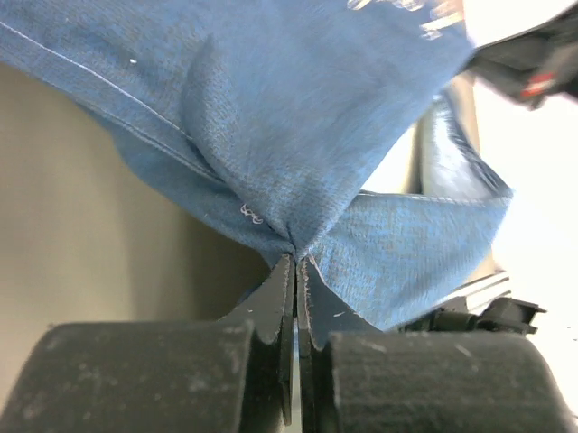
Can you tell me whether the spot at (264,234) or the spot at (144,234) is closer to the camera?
The spot at (264,234).
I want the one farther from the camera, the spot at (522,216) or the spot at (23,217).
The spot at (522,216).
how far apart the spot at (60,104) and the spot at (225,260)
Around 194 mm.
